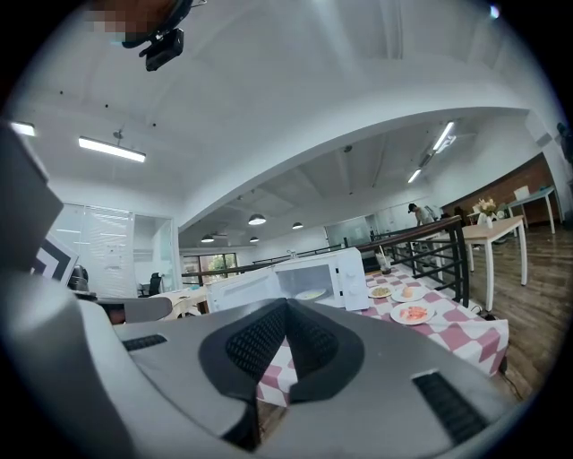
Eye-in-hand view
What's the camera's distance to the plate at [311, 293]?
0.66 m
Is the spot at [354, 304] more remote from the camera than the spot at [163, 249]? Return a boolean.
false
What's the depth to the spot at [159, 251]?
2.96 m
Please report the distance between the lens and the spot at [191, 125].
1.65 m
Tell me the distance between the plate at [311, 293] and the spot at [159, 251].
4.33 m
